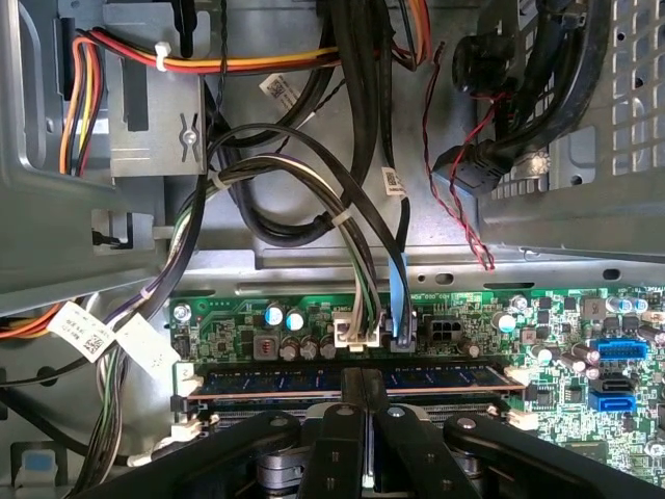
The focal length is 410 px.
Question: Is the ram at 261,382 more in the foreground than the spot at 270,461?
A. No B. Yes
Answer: A

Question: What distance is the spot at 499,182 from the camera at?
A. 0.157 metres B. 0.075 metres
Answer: A

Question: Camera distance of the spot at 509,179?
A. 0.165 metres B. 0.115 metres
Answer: A

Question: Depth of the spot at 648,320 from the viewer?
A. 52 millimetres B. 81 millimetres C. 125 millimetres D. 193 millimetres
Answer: D

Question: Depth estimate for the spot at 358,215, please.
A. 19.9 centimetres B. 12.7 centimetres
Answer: A

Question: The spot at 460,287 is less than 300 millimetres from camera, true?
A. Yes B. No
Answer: A

